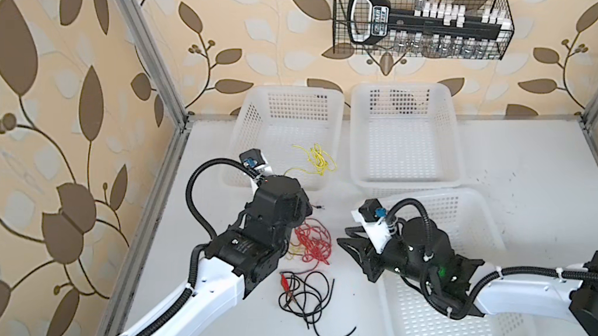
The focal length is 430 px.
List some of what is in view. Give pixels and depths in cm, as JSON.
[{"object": "back middle white basket", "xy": [404, 137], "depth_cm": 118.4}, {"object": "black tool with handle", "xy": [371, 20], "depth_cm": 85.6}]
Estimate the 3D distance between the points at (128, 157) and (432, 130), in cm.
76.9
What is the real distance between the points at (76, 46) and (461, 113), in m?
0.943
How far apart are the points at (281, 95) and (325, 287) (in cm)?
53.9
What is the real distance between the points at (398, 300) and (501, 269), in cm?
34.8
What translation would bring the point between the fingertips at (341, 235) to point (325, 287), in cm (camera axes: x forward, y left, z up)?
6.2, 3.6, -11.7
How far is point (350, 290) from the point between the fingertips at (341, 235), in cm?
15.2
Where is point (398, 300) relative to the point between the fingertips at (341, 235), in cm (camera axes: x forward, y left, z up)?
7.2, -11.6, -14.8
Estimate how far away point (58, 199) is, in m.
0.782
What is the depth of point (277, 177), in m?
0.635
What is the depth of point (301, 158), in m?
0.836
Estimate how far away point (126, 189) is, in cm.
100.6
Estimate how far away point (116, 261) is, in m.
0.969
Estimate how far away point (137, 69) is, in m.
1.080
